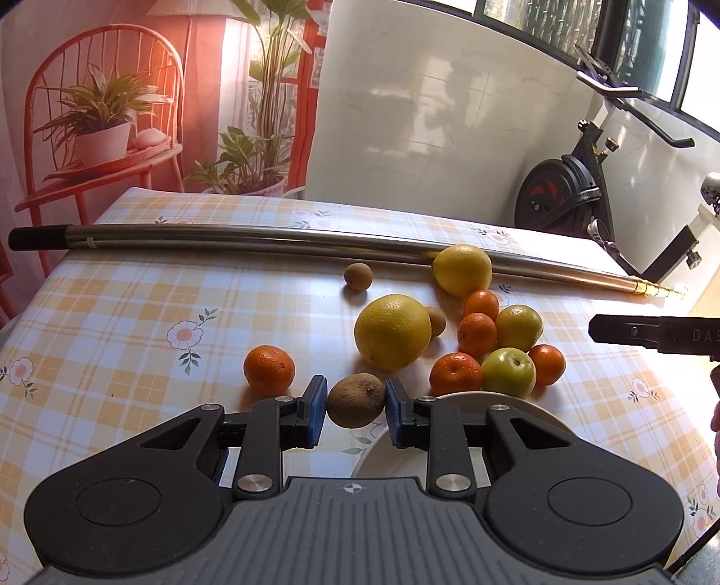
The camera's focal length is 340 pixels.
Q: What distance separates the point at [281, 230] from the camera in centimetres?
A: 33.8 centimeters
Q: what is distance of the point at [475, 281] to the camera
(in centimetres)
A: 32.0 centimeters
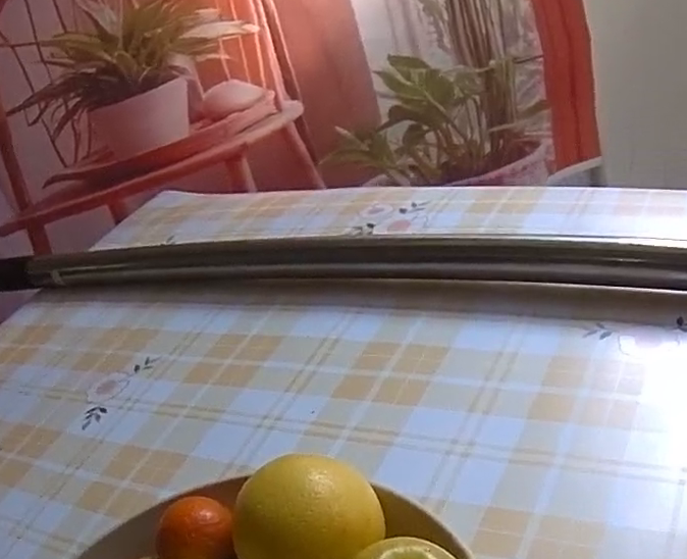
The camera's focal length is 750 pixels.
Q: What distance separates the point at [341, 504] from the camera in centimetres?
A: 25.5 centimeters
Q: what is distance of the point at [230, 246] to the camera
(in centimetres)
A: 53.2 centimeters
